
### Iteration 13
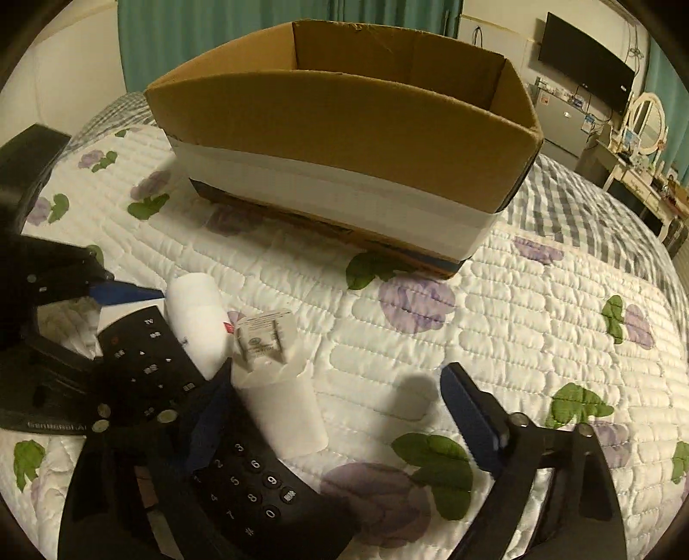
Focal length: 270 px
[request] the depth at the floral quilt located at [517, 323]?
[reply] 5.3 in.
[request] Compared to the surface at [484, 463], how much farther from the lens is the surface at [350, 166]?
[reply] 1.5 in.
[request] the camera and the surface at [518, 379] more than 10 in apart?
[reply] No.
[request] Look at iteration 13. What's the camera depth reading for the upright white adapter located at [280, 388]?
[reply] 3.5 in.
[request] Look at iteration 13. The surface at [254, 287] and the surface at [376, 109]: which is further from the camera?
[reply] The surface at [254, 287].

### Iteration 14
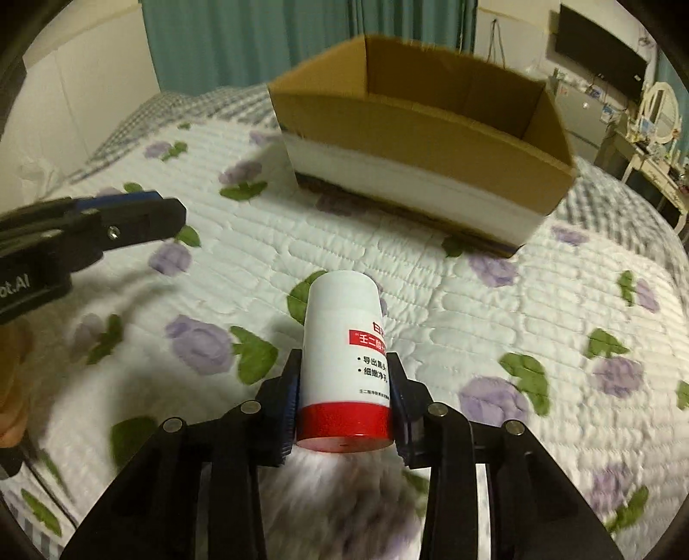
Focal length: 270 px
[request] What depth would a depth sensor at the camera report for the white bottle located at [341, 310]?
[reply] 4.5 in.
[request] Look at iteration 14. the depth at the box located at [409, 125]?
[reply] 5.6 in.
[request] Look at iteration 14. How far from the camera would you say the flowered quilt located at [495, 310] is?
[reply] 6.7 in.
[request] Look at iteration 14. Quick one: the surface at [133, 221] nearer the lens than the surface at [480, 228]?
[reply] Yes.
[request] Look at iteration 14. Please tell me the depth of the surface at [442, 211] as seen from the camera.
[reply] 7.7 in.
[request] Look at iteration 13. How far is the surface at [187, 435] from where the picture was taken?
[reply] 2.4 in.
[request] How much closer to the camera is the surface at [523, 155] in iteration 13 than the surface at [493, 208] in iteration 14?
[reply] 3.9 in.
